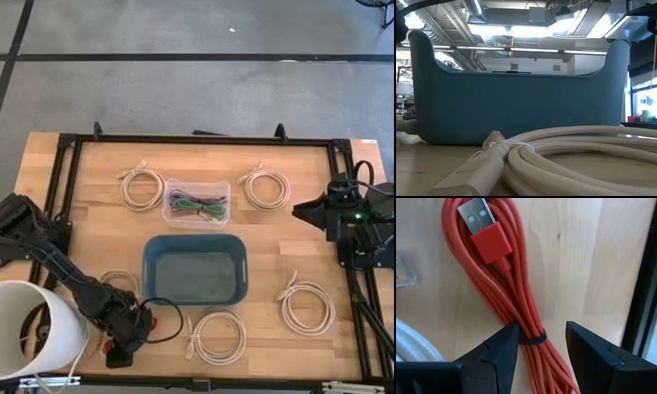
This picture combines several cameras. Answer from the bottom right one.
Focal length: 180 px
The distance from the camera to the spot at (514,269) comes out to 0.096 metres.
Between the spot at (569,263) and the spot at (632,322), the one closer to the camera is the spot at (569,263).
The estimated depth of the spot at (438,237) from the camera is 0.092 metres.
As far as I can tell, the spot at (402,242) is 0.088 metres from the camera.
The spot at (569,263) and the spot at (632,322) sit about 0.078 metres from each other.
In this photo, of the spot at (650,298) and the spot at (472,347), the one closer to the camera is the spot at (472,347).
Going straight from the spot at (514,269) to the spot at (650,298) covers 0.112 metres.
